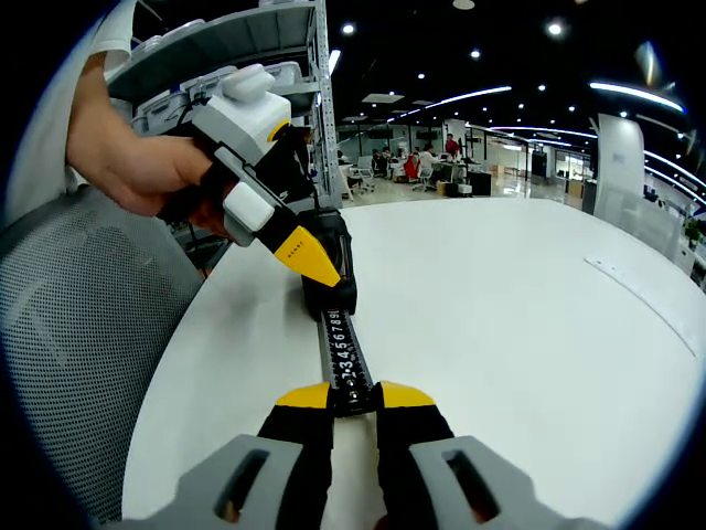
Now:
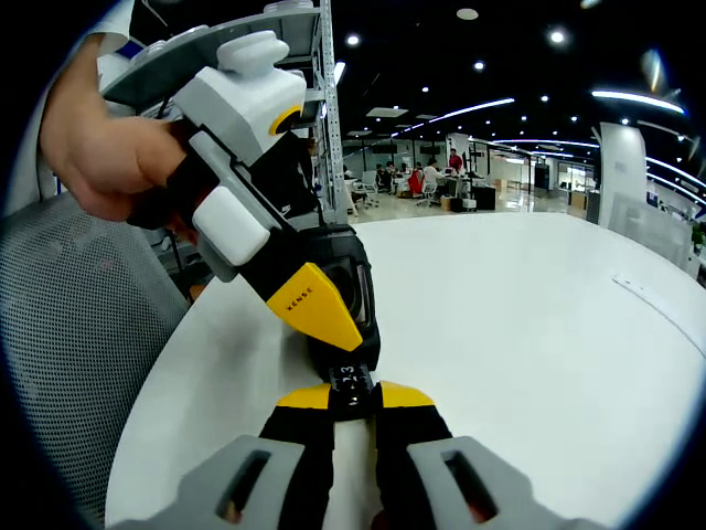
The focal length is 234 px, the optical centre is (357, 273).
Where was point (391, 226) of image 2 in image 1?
[379, 210]
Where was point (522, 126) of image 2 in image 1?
[519, 114]
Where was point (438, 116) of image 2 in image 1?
[434, 102]
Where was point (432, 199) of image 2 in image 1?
[428, 184]
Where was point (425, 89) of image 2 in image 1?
[421, 76]
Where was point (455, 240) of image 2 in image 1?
[434, 221]
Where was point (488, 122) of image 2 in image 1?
[484, 108]
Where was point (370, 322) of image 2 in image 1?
[349, 277]
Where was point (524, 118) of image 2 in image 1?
[521, 106]
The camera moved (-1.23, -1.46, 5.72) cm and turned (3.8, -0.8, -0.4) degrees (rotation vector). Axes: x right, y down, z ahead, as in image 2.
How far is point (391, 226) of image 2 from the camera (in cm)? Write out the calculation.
In image 1: (379, 210)
Lens distortion: small
With the camera's turn undone = (379, 210) rotated by (-3.8, 0.8, 0.4) degrees = (382, 226)
Disparity in x = 382 − 391 = -9 px, too small to triangulate
Estimated depth ≈ 48.3 cm
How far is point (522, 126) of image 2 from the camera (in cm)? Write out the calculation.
In image 1: (519, 114)
Lens distortion: too large to triangulate
Estimated depth ≈ 415.3 cm
